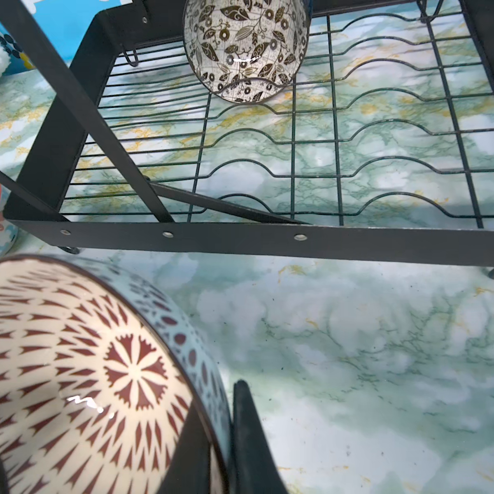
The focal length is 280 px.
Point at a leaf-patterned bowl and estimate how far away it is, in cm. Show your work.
Position in the image: (245, 38)
Edge pixels: (185, 51), (306, 51)
Apparent size = 306 - 185 = 121 px
True size ~ 11.8 cm
Depth = focal length * true size / apparent size = 280 * 11.8 / 121 = 27.3 cm
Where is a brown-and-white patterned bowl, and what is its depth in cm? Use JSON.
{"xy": [72, 367], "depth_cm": 12.5}
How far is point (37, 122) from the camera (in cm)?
40.5
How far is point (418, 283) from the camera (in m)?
0.208
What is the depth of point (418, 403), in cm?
18.1
